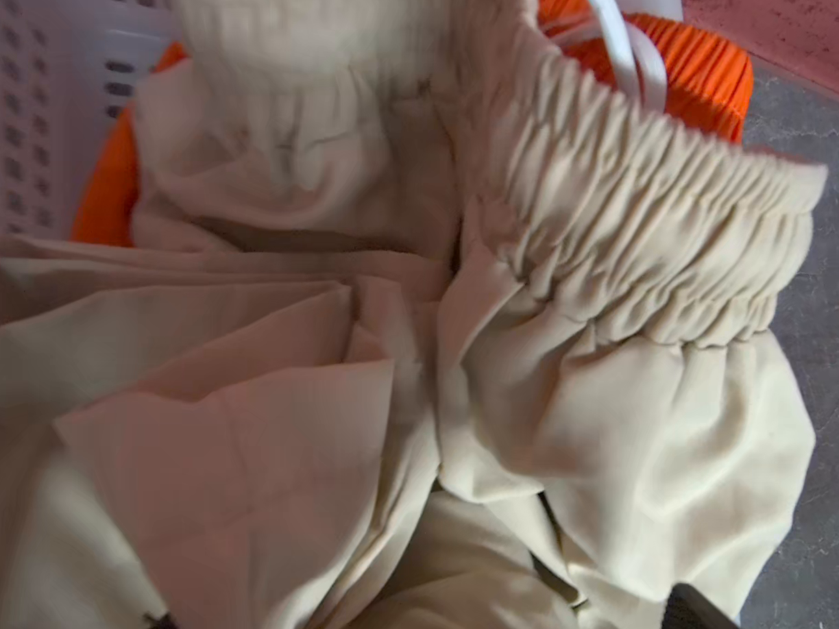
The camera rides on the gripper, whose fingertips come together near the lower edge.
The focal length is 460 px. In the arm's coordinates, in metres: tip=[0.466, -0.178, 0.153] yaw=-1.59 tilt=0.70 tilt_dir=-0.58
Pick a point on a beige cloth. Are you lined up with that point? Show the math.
Beige cloth: pixel (534, 242)
Spot straight below the gripper: (382, 563)
Offset right in the picture ≈ 0.022 m
Offset up in the picture ≈ 0.073 m
Picture right, in the arm's axes = (cos(yaw), sin(yaw)) = (cos(-1.59), sin(-1.59)) = (-0.019, -1.000)
Picture up, in the arm's axes = (-sin(yaw), cos(yaw)) = (1.000, -0.019)
Move = offset right * picture right + offset up * picture up = 0.022 * (-0.019, -1.000) + 0.073 * (1.000, -0.019) = (0.073, -0.023) m
Goal = tip + move = (0.466, -0.178) + (0.073, -0.023) = (0.539, -0.201) m
Length of the move = sqrt(0.073^2 + (-0.023)^2) = 0.077 m
Lined up (within 0.02 m)? 0.077 >= 0.02, so no
